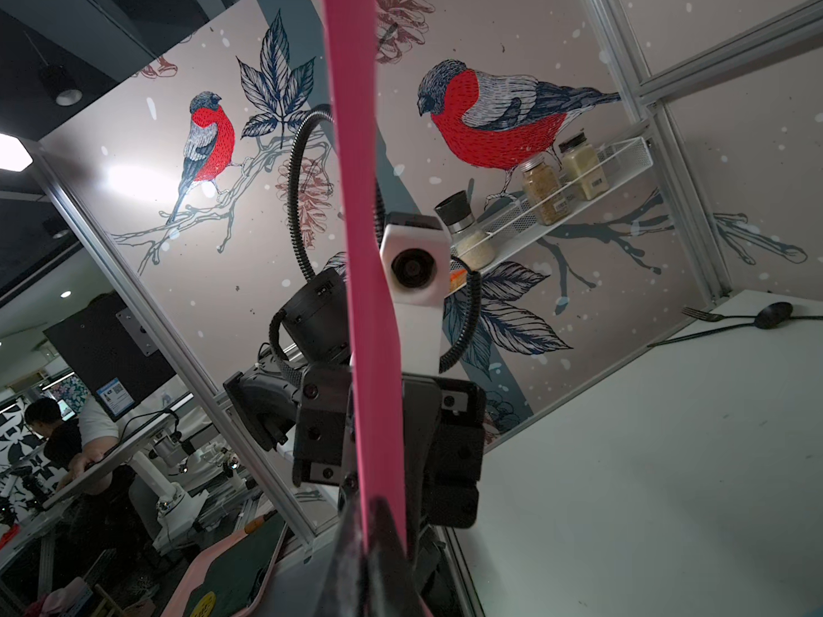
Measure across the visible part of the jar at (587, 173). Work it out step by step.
Real span ≈ 10.5 cm
Endpoints: (568, 140), (599, 194)
Span in pixels = sqrt((599 - 568)^2 + (194 - 140)^2) = 62 px
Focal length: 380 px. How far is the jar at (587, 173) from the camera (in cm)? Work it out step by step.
Distance = focal length * real span / span in pixels = 380 * 10.5 / 62 = 64.4 cm
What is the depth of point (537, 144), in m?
0.748
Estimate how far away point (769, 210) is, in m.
0.657
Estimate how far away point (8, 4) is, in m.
1.953
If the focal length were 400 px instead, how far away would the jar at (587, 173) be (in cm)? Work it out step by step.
Distance = focal length * real span / span in pixels = 400 * 10.5 / 62 = 67.7 cm
